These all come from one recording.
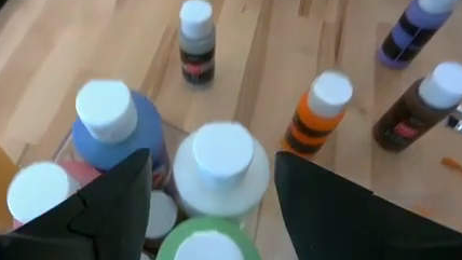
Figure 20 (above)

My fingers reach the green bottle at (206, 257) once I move 0.1 cm left, 4.4 cm down and 0.7 cm forward.
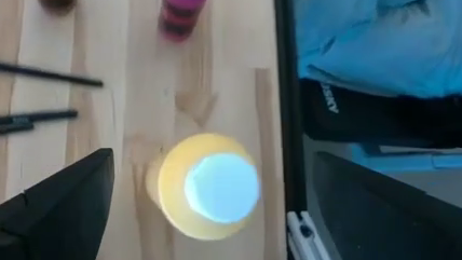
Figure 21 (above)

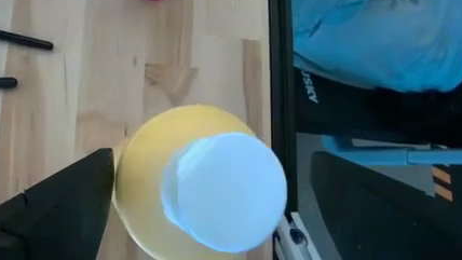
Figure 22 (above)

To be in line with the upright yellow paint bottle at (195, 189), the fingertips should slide 0.7 cm left.
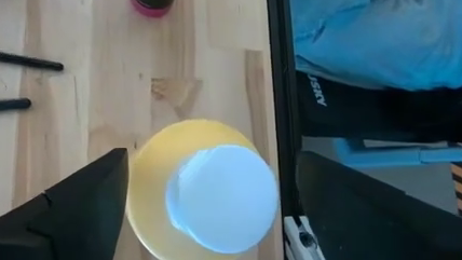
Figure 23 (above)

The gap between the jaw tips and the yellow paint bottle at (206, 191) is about 2.6 cm.
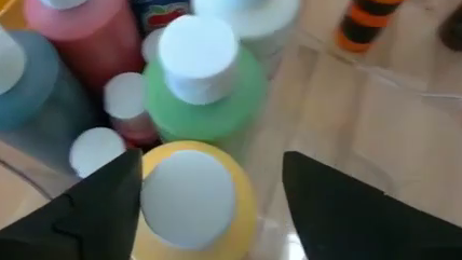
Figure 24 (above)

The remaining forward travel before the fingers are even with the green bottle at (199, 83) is 1.4 cm.
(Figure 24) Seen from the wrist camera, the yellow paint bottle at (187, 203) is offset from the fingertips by 0.9 cm left.
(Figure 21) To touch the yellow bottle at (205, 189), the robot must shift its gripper 0.1 cm left, 1.9 cm down and 1.5 cm forward.
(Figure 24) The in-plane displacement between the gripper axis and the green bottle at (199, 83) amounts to 0.5 cm left and 2.2 cm up.
